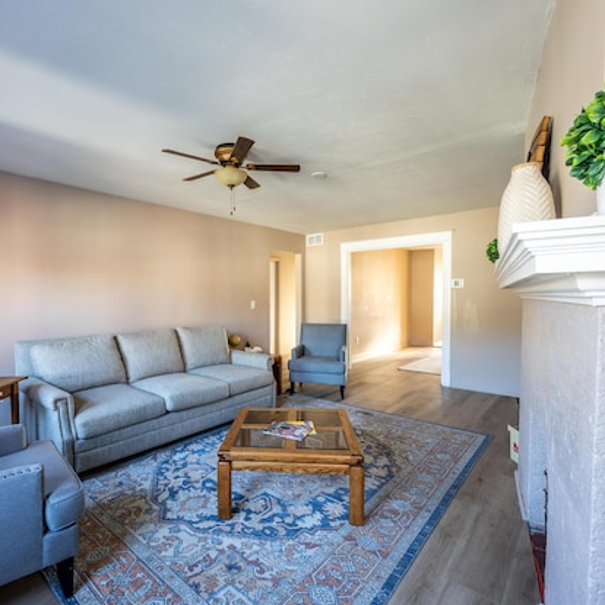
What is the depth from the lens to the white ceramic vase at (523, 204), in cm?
121.1
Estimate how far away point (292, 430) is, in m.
2.273
